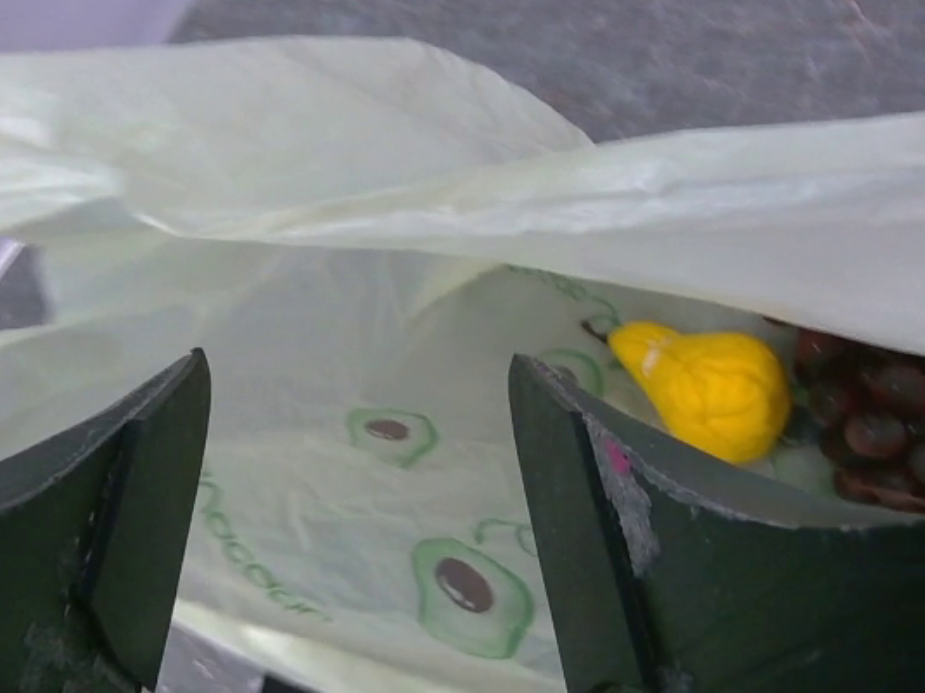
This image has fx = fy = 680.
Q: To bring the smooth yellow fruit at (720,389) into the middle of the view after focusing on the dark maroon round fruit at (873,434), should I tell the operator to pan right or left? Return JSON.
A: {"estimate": "left"}
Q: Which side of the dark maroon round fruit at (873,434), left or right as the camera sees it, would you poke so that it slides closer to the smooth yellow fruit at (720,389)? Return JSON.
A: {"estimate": "right"}
